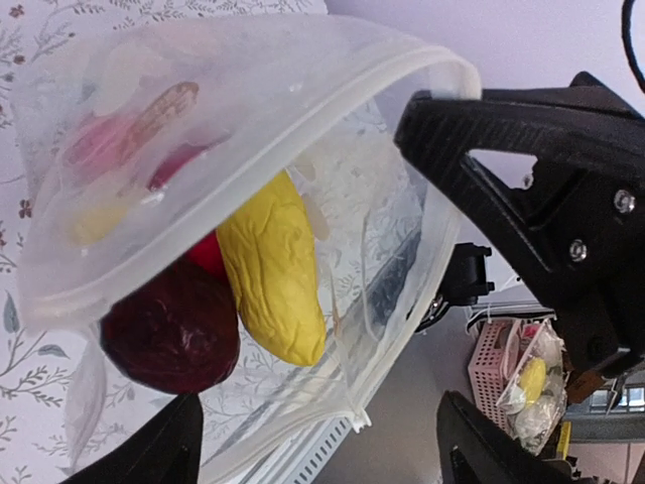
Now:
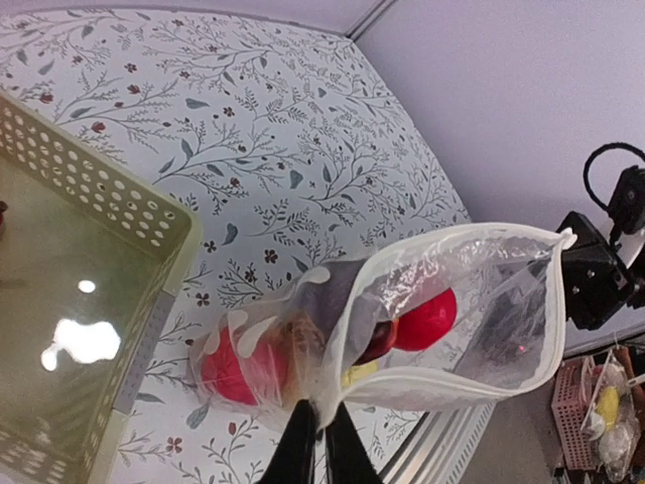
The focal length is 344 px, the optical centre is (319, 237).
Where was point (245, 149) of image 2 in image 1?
[23, 60]
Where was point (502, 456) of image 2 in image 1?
[387, 437]
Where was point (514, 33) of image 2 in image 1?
out of view
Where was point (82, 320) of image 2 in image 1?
out of view
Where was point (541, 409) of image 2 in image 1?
[454, 373]
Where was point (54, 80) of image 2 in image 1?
out of view
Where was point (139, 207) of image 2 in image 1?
out of view
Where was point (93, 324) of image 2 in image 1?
out of view
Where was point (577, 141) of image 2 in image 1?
[546, 60]
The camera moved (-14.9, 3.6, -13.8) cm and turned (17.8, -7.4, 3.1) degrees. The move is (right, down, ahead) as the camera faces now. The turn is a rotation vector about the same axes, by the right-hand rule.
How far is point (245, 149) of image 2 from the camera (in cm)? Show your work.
Same point in image 1: (23, 60)
Lens distortion: too large to triangulate
Estimated depth ~ 40.6 cm
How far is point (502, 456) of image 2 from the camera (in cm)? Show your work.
Same point in image 1: (387, 437)
Lens distortion: too large to triangulate
Estimated depth ~ 46.8 cm
